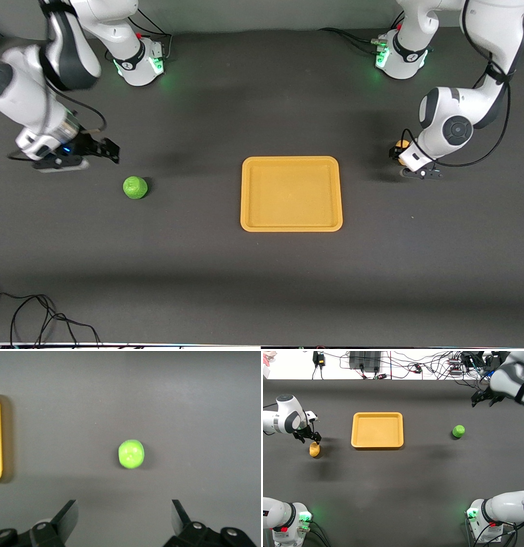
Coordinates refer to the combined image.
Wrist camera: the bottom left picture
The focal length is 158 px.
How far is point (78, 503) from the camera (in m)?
0.49
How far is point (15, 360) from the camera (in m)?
0.45
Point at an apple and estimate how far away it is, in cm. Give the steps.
Position in the image: (131, 454)
Edges: (131, 439), (131, 468)
Span in the image = 468 - 439 = 29 px
Physical span: about 7.6 cm
Depth = focal length * physical span / span in the image = 158 * 7.6 / 29 = 41.4 cm
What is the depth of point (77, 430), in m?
0.46
